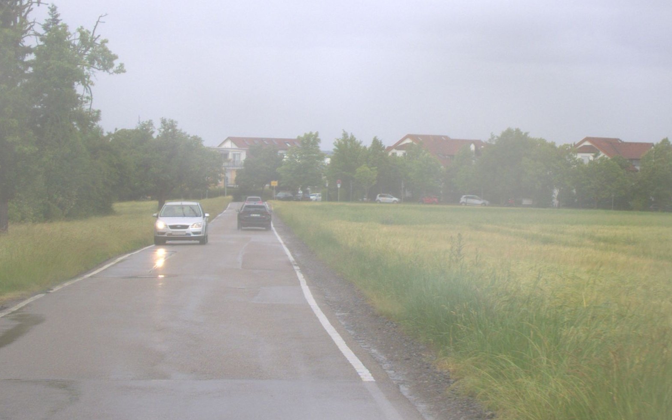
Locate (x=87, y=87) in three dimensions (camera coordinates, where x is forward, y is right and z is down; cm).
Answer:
(4462, -755, -368)

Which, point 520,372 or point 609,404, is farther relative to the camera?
point 520,372

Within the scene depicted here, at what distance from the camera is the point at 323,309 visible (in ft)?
67.5

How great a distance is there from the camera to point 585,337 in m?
10.8

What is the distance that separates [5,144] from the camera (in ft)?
144

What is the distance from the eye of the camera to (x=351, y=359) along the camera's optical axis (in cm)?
1447

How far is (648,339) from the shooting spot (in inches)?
403

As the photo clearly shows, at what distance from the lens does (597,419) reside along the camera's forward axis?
337 inches

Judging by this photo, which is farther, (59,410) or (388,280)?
(388,280)

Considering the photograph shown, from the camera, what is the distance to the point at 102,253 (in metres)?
34.3

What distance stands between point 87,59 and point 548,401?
36.7 metres

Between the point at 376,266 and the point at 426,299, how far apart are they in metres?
10.2

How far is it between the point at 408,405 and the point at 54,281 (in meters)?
16.6

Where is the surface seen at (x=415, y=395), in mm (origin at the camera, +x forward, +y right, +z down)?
(12351, 671, 1543)

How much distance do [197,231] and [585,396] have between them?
4263 centimetres

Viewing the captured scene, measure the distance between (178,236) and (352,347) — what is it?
3556 cm

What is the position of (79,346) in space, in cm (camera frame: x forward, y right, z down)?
(1553, -271, 143)

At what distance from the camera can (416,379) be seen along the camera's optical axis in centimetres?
1321

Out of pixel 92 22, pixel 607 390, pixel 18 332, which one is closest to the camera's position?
pixel 607 390

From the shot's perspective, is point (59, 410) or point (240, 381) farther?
point (240, 381)

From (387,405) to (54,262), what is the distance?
16.9 m

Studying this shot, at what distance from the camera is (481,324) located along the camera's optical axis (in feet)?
47.9

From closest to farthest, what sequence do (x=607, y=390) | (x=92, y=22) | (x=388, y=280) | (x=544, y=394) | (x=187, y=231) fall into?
(x=607, y=390)
(x=544, y=394)
(x=388, y=280)
(x=92, y=22)
(x=187, y=231)
